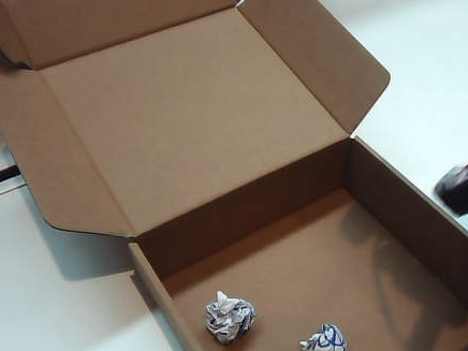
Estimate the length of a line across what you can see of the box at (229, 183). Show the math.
True span ≈ 24.7 cm
Opposite edges: (134, 258), (380, 66)
Span in the image = √((380 - 134)² + (258 - 66)²) = 312 px
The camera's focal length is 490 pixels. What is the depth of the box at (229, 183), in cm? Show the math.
Depth = focal length × true span / span in the image = 490 × 24.7 / 312 = 38.8 cm
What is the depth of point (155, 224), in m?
0.343
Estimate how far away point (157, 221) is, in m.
0.344
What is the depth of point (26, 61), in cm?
39.7
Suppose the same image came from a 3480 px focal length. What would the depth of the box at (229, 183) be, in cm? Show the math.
Depth = focal length × true span / span in the image = 3480 × 24.7 / 312 = 275.5 cm
